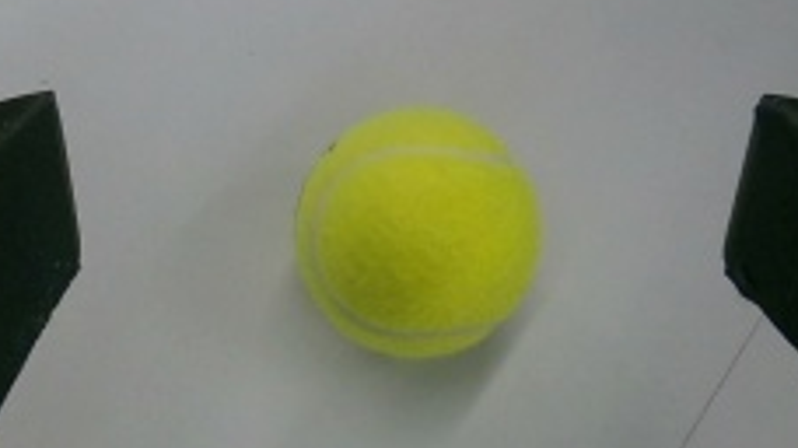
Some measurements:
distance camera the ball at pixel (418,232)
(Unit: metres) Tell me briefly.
The estimated depth of the ball at pixel (418,232) from the camera is 0.179m.
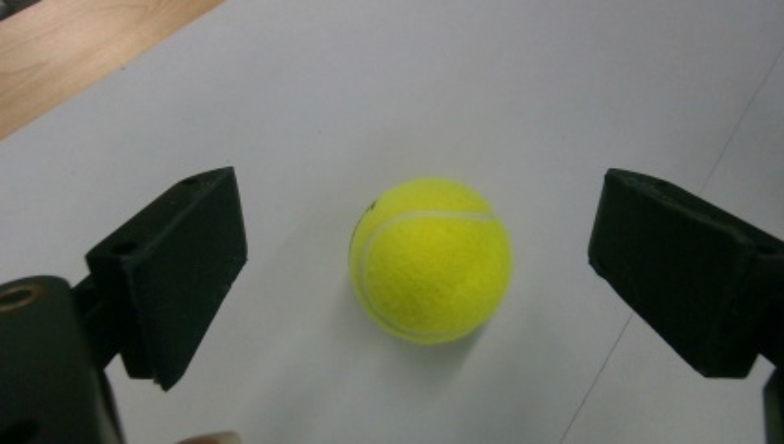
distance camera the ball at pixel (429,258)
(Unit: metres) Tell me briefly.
The estimated depth of the ball at pixel (429,258) from the camera is 0.137m.
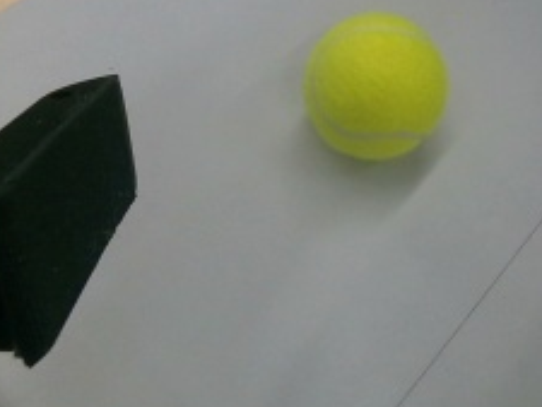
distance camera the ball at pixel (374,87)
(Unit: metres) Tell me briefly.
The estimated depth of the ball at pixel (374,87) from the camera is 0.215m.
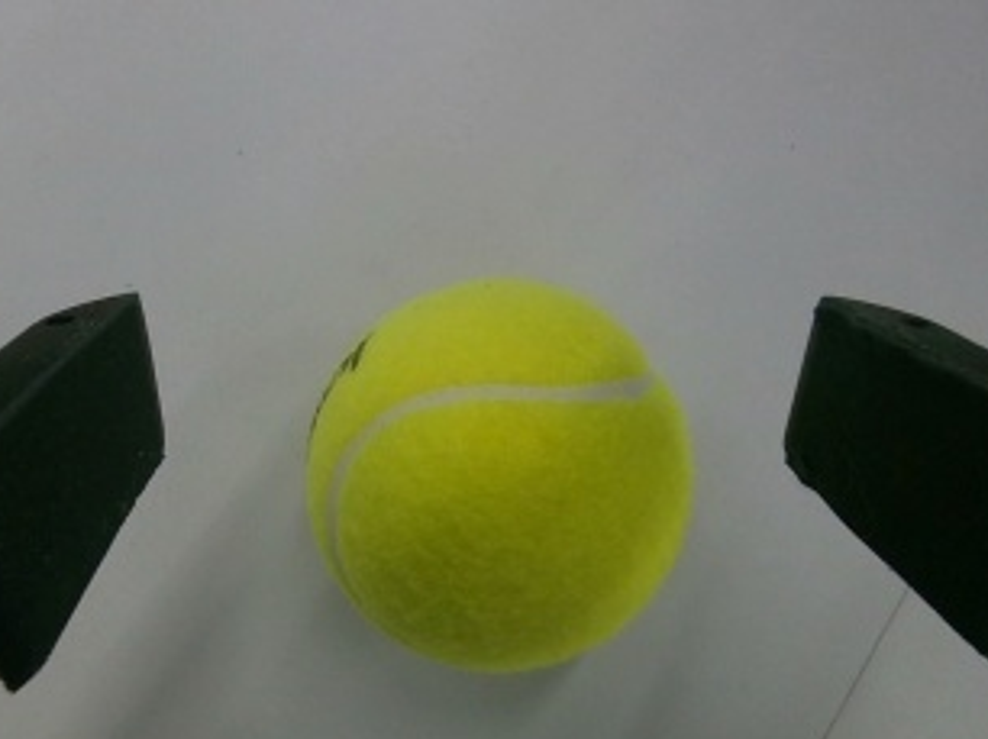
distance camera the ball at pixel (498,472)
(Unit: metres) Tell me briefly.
The estimated depth of the ball at pixel (498,472) from the camera is 0.094m.
